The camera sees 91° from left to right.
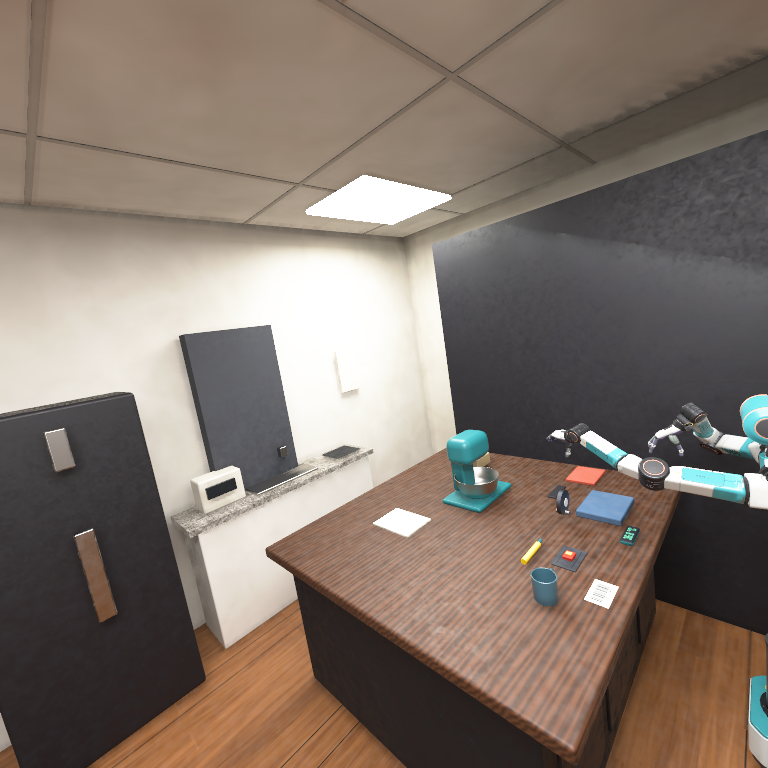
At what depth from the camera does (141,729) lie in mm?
2060

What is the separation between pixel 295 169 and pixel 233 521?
7.508 ft

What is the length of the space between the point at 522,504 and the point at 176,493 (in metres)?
2.33

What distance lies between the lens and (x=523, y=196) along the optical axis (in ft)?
10.89

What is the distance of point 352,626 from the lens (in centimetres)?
175.1

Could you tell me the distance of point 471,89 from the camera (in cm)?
169.9

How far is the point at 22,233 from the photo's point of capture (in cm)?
212.8

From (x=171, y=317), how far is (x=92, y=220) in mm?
709

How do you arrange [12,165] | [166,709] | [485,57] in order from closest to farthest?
[485,57], [12,165], [166,709]

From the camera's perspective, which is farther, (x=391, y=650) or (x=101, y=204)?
(x=101, y=204)

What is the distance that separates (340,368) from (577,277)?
7.057ft

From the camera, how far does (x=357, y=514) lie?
2267mm

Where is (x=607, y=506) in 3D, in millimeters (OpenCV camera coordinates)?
(1115, 611, 1874)

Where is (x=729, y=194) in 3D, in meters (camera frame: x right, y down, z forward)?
(1.643, -0.901, 1.786)

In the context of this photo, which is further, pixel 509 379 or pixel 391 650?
pixel 509 379

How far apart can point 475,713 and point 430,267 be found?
3.77 meters

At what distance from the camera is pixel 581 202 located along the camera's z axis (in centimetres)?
221.9

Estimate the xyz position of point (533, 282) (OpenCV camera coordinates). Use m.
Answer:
(1.000, -0.679, 2.511)

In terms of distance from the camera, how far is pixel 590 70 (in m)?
1.70

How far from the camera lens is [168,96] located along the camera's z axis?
4.753 ft

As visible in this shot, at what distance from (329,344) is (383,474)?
155.0cm

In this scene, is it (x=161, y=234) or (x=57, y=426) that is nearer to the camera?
(x=57, y=426)

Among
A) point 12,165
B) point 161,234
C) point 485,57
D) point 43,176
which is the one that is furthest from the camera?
point 161,234
